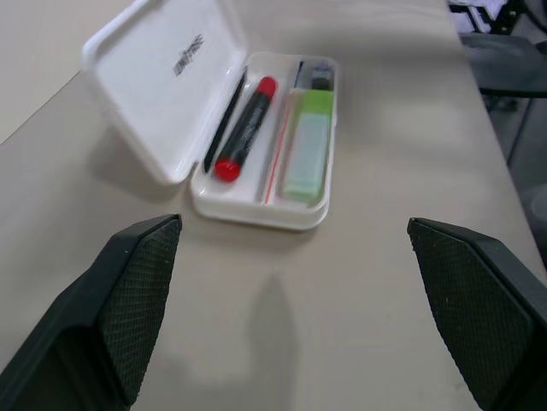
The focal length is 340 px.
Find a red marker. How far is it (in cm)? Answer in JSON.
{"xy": [234, 153], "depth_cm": 22.4}
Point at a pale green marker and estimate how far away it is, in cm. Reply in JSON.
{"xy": [304, 175], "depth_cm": 22.4}
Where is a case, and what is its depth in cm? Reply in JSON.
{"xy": [164, 68], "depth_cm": 21.0}
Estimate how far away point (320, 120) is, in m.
0.259
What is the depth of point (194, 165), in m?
0.223
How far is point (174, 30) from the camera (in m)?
0.222
